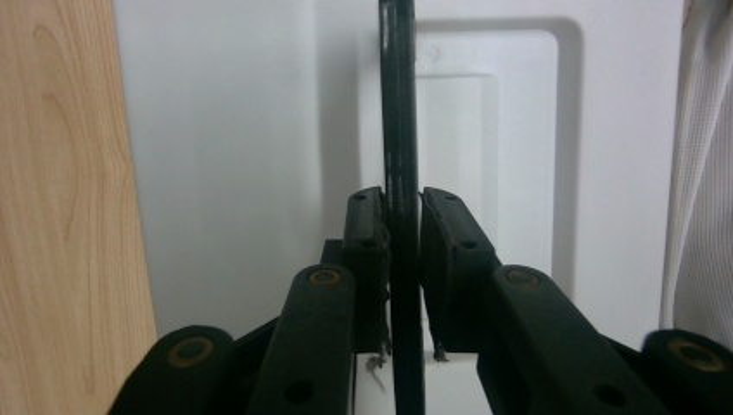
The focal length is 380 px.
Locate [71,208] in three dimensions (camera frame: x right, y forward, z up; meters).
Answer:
(-0.203, 0.257, 0.000)

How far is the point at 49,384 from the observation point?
0.275 metres

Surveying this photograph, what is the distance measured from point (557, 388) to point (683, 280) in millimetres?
324

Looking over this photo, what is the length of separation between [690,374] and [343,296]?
53 millimetres

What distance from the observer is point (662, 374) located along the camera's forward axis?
0.056m

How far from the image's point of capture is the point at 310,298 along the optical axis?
0.068 m

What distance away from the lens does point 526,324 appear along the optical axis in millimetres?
61

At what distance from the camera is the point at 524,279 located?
7.2cm

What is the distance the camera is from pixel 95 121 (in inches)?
9.81

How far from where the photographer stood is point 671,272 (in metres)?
0.289

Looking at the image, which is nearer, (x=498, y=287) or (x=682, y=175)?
(x=498, y=287)

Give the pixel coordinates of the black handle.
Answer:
(395, 104)

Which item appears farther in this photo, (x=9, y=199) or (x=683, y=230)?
(x=683, y=230)

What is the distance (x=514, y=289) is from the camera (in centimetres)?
6.9

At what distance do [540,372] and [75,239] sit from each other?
0.308 m

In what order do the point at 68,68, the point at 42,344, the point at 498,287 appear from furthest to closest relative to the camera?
1. the point at 42,344
2. the point at 68,68
3. the point at 498,287

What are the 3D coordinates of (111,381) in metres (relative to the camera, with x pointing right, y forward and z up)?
(-0.189, 0.276, -0.129)
